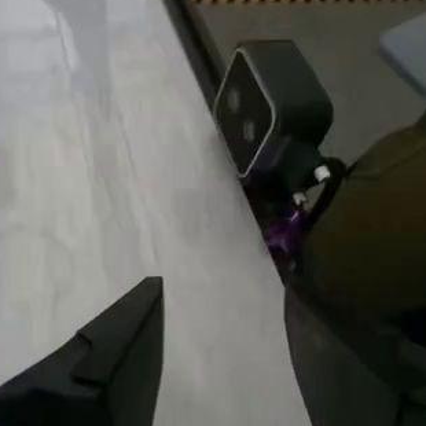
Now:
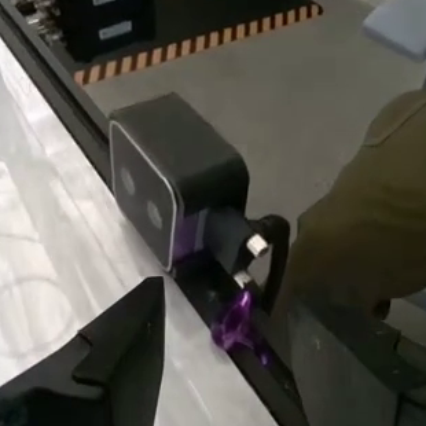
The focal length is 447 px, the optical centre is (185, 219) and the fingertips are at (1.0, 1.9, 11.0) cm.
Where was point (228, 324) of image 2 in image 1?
[276, 230]
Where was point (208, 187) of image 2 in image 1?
[300, 119]
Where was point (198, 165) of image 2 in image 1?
[299, 100]
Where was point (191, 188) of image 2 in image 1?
[288, 117]
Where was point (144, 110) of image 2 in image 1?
[267, 47]
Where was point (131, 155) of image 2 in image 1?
[245, 80]
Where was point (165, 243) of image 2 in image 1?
[249, 155]
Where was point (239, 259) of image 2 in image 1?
[304, 181]
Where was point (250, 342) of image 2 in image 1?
[288, 249]
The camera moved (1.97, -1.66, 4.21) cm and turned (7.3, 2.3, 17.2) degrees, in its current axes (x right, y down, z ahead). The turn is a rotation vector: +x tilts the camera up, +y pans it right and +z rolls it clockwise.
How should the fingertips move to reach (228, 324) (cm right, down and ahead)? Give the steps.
In image 1: (276, 230)
Lens distortion: small
Corrected for the turn = (276, 230) rotated by (-7.3, -2.3, -17.2) degrees = (266, 261)
Shift in y = 261 − 324 = -63 px
Pixels from centre = 261 − 219 = 42 px
Depth = (focal length × move down − pixels from centre × move ahead) / shift = (447 × (-1.66) − 42 × 4.21) / (-63) = (-742.02 − 176.82) / (-63) = -918.84 / (-63) = 14.6 cm
Right of the camera = (x − centre x) × depth / focal length = (228 − 185) × 14.6 / 447 = 1.4 cm
Down from the camera = (y − centre y) × depth / focal length = (324 − 219) × 14.6 / 447 = 3.4 cm
Offset = (right, down, depth) − fingertips = (1.4, 3.4, 14.6) − (1.0, 1.9, 11.0) = (0.4, 1.5, 3.6) cm
Between the fingers? no
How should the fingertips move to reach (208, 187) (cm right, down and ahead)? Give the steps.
In image 1: (300, 119)
Lens distortion: small
Corrected for the turn = (300, 119) rotated by (-7.3, -2.3, -17.2) degrees = (254, 151)
Shift in x = 254 − 208 = 46 px
Pixels from centre = 254 − 185 = 69 px
Depth = (focal length × move right − pixels from centre × move ahead) / shift = (447 × 1.97 − 69 × 4.21) / 46 = (880.59 − 290.49) / 46 = 590.1 / 46 = 12.8 cm
Right of the camera = (x − centre x) × depth / focal length = (208 − 185) × 12.8 / 447 = 0.7 cm
Down from the camera = (y − centre y) × depth / focal length = (187 − 219) × 12.8 / 447 = -0.9 cm
Offset = (right, down, depth) − fingertips = (0.7, -0.9, 12.8) − (1.0, 1.9, 11.0) = (-0.3, -2.8, 1.8) cm
Between the fingers? no
